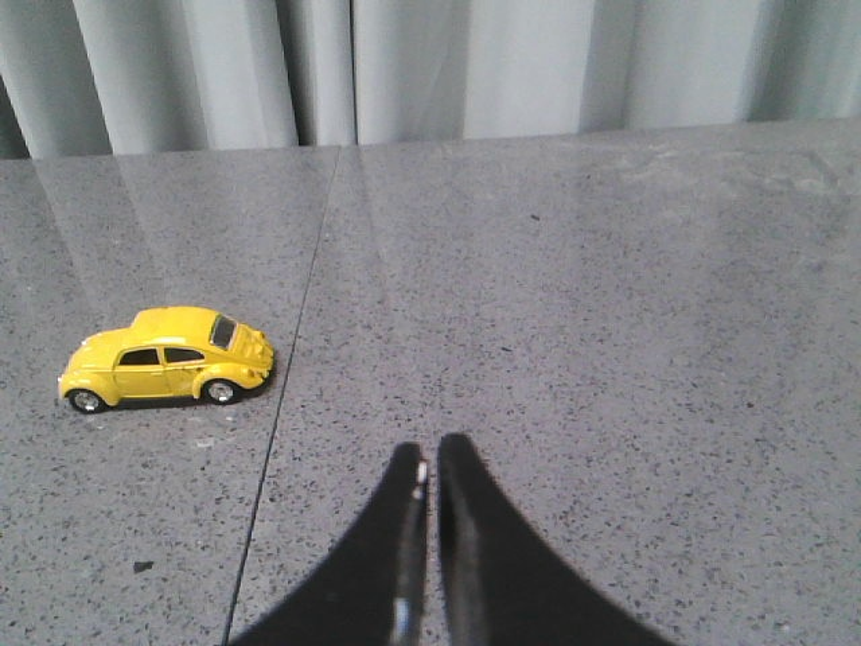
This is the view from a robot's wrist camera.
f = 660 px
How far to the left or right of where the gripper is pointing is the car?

The side offset from the fingertips to the car works out to 0.127 metres to the left.

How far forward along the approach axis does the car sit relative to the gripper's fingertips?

The fingertips would draw level with the car after a forward move of 0.207 metres.

